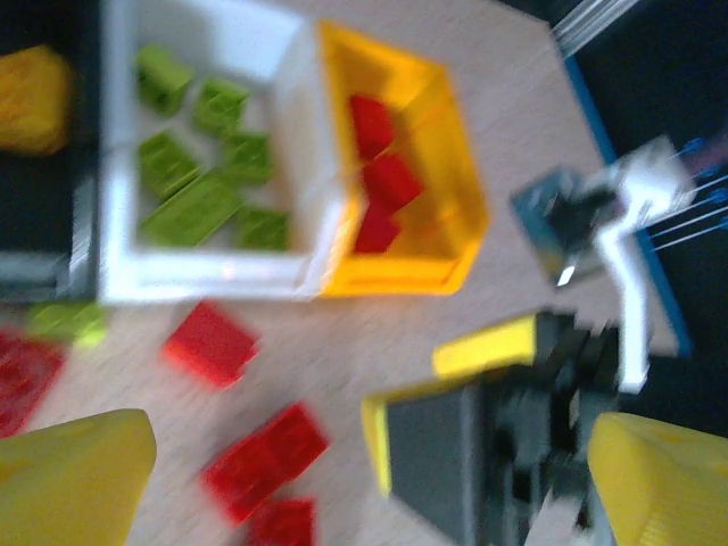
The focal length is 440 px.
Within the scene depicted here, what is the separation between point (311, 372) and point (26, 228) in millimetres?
180

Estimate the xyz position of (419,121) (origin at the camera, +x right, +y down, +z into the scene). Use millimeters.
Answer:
(47, -128, 373)

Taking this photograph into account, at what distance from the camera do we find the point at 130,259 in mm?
215

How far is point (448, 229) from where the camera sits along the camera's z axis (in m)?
0.343

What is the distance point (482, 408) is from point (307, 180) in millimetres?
181

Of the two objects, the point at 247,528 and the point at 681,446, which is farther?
the point at 247,528

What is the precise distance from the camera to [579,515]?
0.466 feet

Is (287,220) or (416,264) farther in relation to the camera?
(416,264)

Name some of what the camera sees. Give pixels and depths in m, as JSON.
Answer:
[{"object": "white bin", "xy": [206, 279], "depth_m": 0.239}, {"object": "yellow bin", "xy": [398, 272], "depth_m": 0.308}]

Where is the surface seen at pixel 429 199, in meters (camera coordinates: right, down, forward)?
(0.054, -0.060, 0.363)

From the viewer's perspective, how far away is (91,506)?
2.93 inches

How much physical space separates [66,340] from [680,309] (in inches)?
27.46

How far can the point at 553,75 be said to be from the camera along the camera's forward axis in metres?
0.638

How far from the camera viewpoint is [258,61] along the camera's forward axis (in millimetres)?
307

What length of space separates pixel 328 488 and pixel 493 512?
6.07 inches

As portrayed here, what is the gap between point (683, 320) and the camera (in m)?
0.598

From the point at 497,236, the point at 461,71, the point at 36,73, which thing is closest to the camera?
the point at 36,73

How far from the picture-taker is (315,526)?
0.238 meters
